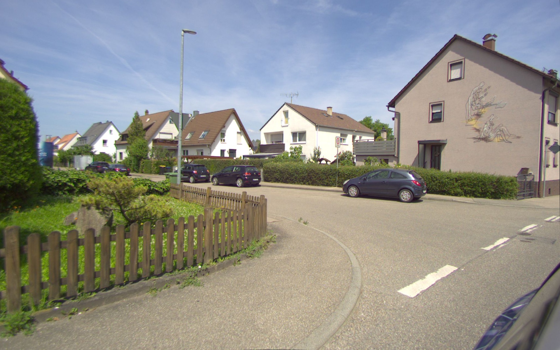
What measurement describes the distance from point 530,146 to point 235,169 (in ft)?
57.1

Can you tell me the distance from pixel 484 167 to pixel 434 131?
12.5 feet

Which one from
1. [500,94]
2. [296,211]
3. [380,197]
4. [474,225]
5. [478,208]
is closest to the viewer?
[474,225]

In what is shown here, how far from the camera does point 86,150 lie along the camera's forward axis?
193 ft

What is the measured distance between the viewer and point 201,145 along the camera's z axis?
4150cm

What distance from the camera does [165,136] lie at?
45.4 meters

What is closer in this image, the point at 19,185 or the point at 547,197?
the point at 19,185

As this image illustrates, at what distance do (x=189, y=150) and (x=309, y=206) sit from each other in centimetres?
3597

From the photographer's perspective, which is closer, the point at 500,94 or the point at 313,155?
the point at 500,94

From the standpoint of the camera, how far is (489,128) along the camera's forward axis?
17157 millimetres

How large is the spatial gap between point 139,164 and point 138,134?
513cm

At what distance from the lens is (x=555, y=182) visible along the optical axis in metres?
16.8

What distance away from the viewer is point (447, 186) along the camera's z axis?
48.9 feet

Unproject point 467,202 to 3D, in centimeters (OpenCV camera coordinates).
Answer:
(863, 133, 1310)

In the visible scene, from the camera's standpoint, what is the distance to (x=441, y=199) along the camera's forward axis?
45.1 ft

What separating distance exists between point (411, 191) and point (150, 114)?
48.2 meters

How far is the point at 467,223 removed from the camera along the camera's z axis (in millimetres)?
8143

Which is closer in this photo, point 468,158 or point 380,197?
point 380,197

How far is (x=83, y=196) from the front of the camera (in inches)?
195

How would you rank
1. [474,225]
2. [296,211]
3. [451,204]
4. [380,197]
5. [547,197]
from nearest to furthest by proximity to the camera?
[474,225] → [296,211] → [451,204] → [380,197] → [547,197]

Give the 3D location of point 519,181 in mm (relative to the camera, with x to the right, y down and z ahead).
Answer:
(11645, 448, 13871)

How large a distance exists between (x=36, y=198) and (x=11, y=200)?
64.4 inches

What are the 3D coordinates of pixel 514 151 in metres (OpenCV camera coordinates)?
(13.30, -1.09, 16.17)
